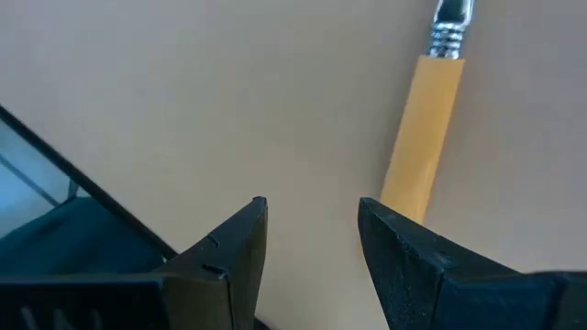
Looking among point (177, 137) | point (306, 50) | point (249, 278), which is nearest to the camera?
point (249, 278)

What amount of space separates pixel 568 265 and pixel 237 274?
119mm

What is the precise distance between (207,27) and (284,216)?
0.094 meters

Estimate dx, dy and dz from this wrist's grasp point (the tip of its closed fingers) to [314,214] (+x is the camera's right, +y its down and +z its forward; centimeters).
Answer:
(0.0, 0.5, 3.4)

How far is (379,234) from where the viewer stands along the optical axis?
0.089m

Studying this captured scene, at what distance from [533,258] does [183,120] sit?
16.2cm

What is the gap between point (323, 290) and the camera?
159mm

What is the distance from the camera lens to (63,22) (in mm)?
160

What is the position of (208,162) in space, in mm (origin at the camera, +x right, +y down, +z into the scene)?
(-44, -1, 157)

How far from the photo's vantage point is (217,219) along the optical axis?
0.170 m

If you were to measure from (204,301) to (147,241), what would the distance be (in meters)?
0.184

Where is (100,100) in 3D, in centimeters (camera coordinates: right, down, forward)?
(-11.2, -3.8, 17.2)

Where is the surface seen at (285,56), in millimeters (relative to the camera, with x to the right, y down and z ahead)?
(-3, -43, 119)

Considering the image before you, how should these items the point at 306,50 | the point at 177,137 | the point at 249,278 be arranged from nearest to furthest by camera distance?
the point at 249,278 → the point at 306,50 → the point at 177,137

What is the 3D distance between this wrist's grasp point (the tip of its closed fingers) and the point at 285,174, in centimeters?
3.7

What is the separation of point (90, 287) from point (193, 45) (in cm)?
12.3

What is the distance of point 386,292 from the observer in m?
0.086

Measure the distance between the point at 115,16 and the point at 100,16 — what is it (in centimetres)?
1.0

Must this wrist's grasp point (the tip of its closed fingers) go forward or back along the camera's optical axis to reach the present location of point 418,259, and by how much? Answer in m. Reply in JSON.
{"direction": "back", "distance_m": 0.040}

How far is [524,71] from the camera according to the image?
0.299 ft

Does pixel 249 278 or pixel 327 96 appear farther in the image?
pixel 327 96

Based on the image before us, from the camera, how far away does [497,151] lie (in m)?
0.102

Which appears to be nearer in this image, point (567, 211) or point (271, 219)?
point (567, 211)

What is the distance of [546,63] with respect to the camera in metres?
0.088

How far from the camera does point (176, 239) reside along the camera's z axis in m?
0.193

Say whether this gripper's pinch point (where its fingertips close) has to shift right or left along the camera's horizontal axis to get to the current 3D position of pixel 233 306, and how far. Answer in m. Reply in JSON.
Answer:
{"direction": "left", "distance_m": 0.023}
